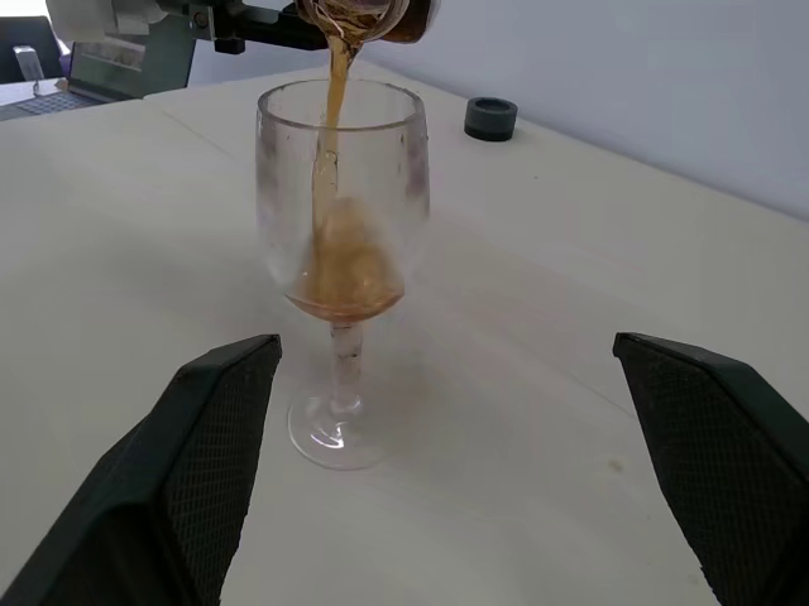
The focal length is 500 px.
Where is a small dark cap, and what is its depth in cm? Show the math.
Location: (492, 116)
Endpoints: (466, 115), (514, 123)
Size in pixels = sqrt((514 - 466)^2 + (123 - 115)^2) = 49 px
Physical size ≈ 6.3 cm
Depth = focal length * physical size / size in pixels = 500 * 6.3 / 49 = 64.3 cm
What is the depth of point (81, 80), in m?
1.058
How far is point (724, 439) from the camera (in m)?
0.070
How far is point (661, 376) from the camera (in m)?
0.086
